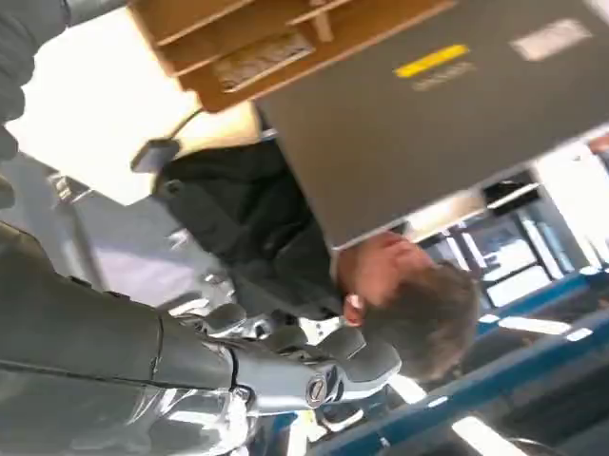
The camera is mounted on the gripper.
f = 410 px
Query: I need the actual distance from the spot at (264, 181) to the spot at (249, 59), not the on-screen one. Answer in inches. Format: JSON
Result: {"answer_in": 18.2}
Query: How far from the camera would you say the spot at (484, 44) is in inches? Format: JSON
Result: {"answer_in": 17.0}
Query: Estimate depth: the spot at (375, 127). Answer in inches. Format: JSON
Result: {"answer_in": 16.1}
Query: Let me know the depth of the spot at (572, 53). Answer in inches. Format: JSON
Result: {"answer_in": 16.5}
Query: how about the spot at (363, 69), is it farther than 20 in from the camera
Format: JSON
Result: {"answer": false}
